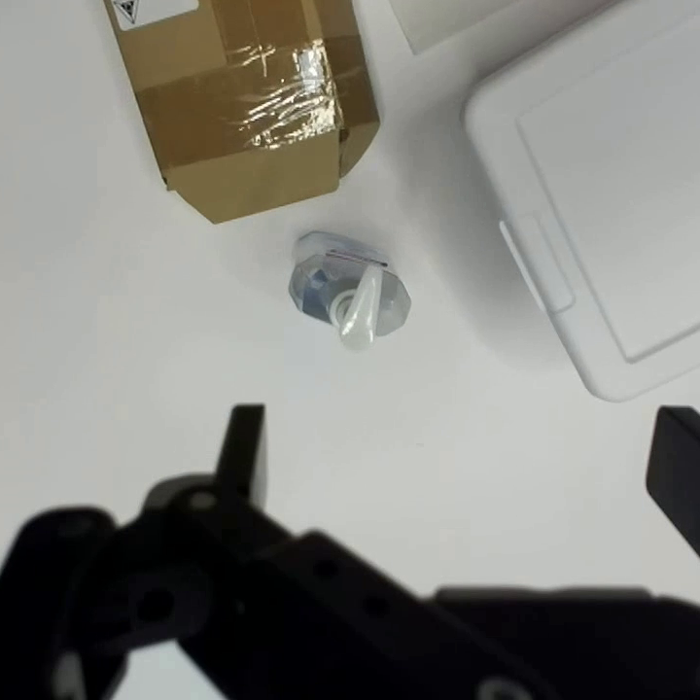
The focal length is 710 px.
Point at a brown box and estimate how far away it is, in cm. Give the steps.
Location: (248, 66)
Edge pixels: (141, 116), (365, 60)
Size in pixels = sqrt((365 - 141)^2 + (116 - 60)^2) = 231 px
Physical size ≈ 14.2 cm
Depth = focal length * physical size / size in pixels = 710 * 14.2 / 231 = 43.6 cm
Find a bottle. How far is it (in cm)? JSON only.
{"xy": [347, 290], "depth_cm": 40.4}
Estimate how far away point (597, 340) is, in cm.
42.0
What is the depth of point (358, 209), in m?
0.51
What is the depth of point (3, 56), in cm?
46.4
